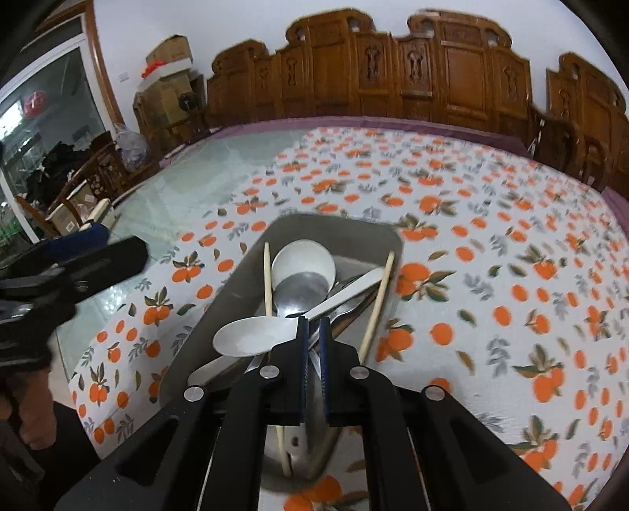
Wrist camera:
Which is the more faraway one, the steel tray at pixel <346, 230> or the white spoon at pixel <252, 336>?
the steel tray
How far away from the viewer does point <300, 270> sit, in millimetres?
213 mm
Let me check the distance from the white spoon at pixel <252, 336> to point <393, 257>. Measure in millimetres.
128 mm
